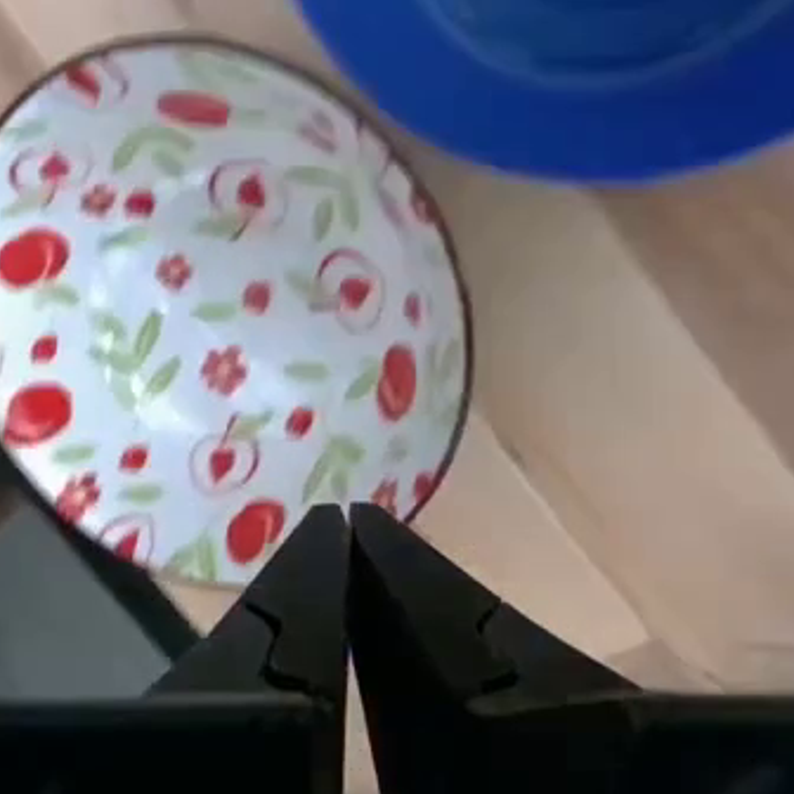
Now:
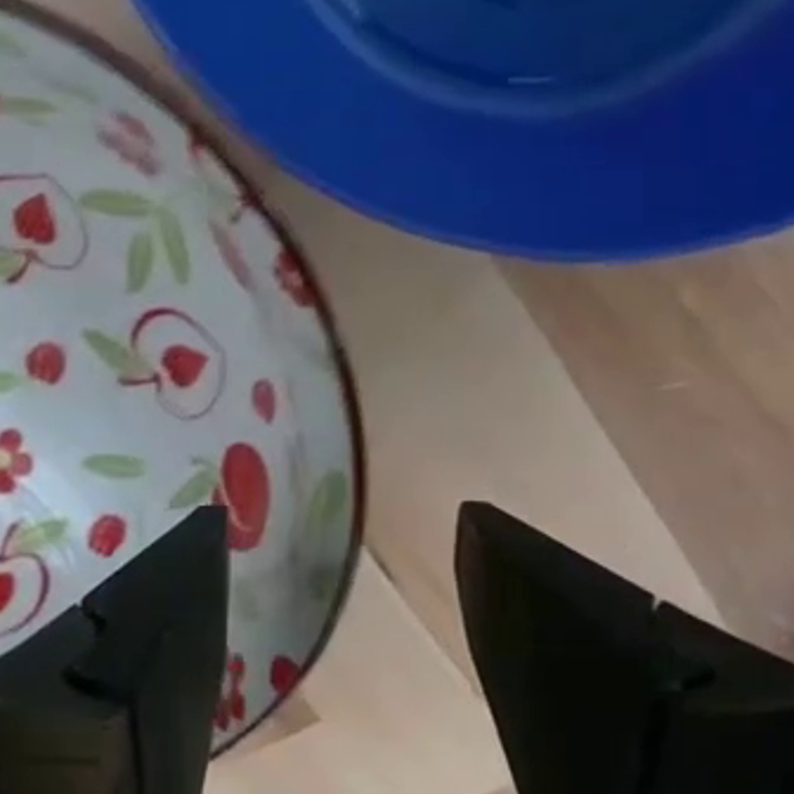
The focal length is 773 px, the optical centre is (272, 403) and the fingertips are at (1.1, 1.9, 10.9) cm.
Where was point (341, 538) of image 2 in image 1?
[458, 383]
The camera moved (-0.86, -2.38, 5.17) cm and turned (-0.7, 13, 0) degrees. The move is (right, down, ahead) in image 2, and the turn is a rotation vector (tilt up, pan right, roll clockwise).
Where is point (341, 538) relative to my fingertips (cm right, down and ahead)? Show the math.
Same point in image 1: (458, 383)
Lens distortion: small
With the camera's turn undone = (458, 383) rotated by (0.7, -13, 0) degrees = (279, 374)
Shift in y = 374 - 538 = -164 px
Pixels from centre = 374 - 403 = -29 px
Depth = (focal length × move down - pixels from centre × move ahead) / shift = (773 × (-2.38) - (-29) × 5.17) / (-164) = (-1839.74 - (-149.93)) / (-164) = -1689.81 / (-164) = 10.3 cm
Right of the camera = (x - centre x) × depth / focal length = (341 - 272) × 10.3 / 773 = 0.9 cm
Down from the camera = (y - centre y) × depth / focal length = (538 - 403) × 10.3 / 773 = 1.8 cm
Offset = (right, down, depth) - fingertips = (0.9, 1.8, 10.3) - (1.1, 1.9, 10.9) = (-0.2, -0.1, -0.6) cm
Between the fingers? yes
